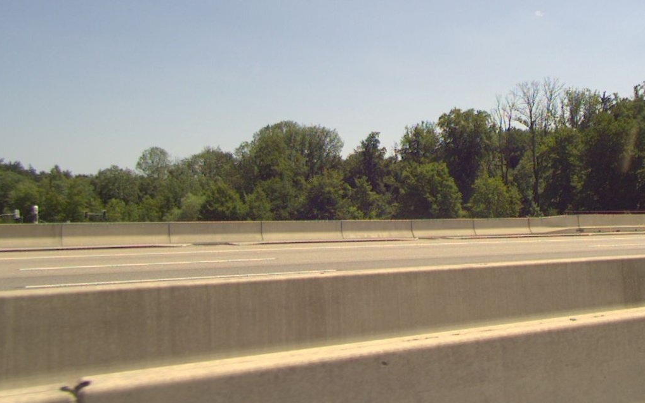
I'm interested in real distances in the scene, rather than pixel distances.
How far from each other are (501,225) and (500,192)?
45634 millimetres

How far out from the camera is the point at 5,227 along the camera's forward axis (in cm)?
850

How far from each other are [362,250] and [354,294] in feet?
43.2

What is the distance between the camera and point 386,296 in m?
4.64

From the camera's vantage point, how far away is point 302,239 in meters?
23.8

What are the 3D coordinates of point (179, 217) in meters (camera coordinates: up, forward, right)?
(-0.55, 23.62, -5.19)

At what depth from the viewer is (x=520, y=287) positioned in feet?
17.0

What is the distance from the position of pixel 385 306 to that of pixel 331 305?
0.44 m

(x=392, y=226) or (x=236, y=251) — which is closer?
(x=236, y=251)

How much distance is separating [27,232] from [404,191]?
234 ft

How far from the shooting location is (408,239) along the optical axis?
78.1 feet

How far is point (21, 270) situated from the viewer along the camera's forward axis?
866cm

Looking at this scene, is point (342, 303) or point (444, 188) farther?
point (444, 188)

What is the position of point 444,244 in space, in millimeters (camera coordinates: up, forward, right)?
(-1360, 20321, 4050)

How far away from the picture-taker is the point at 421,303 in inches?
187

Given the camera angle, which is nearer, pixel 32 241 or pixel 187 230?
pixel 32 241

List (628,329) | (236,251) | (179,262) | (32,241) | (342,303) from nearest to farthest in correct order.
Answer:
(628,329), (342,303), (32,241), (179,262), (236,251)

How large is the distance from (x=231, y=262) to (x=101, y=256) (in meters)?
5.44

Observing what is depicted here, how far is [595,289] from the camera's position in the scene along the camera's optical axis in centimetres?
562

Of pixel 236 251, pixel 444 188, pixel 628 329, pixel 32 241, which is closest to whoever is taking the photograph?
pixel 628 329

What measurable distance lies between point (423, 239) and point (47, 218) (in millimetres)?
16380

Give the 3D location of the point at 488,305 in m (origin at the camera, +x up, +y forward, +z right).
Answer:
(-0.81, 5.02, 1.36)

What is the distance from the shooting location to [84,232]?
29.5 ft
